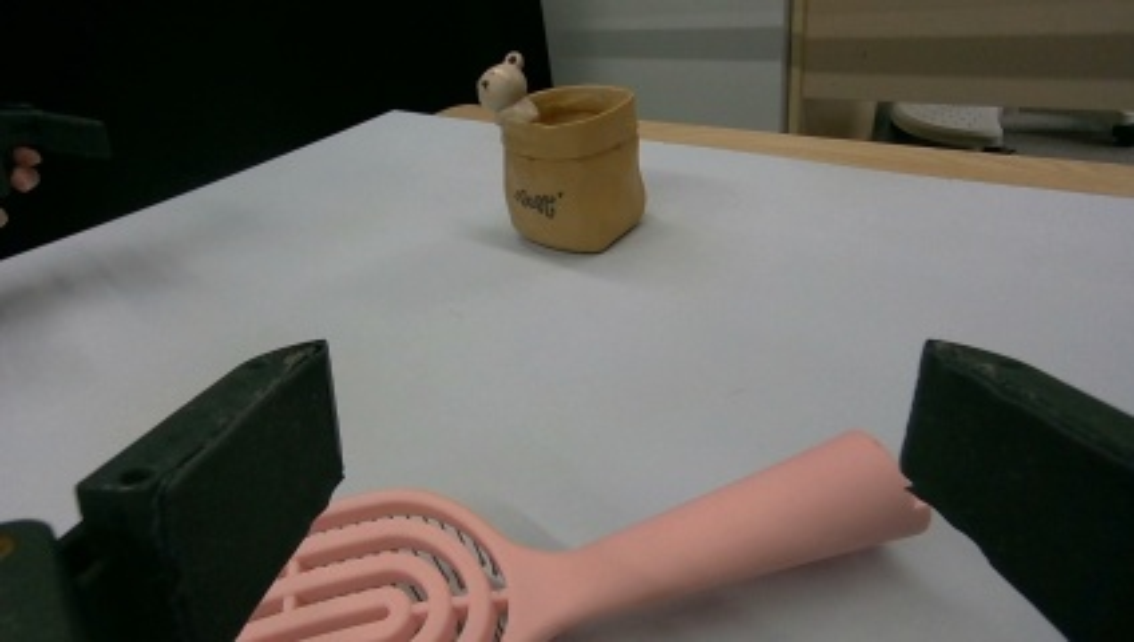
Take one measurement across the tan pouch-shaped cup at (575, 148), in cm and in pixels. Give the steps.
Real span ≈ 7.5 cm
Edges: (504, 159), (639, 140)
Apparent span = √((639 − 504)² + (159 − 140)²) = 136 px
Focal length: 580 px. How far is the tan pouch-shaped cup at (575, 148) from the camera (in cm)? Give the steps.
Depth = focal length × real span / apparent span = 580 × 7.5 / 136 = 32.0 cm
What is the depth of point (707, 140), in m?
0.485
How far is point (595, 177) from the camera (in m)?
0.311
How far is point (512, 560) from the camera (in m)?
0.152
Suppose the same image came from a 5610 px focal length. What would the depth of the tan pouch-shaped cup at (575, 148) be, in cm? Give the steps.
Depth = focal length × real span / apparent span = 5610 × 7.5 / 136 = 309.4 cm
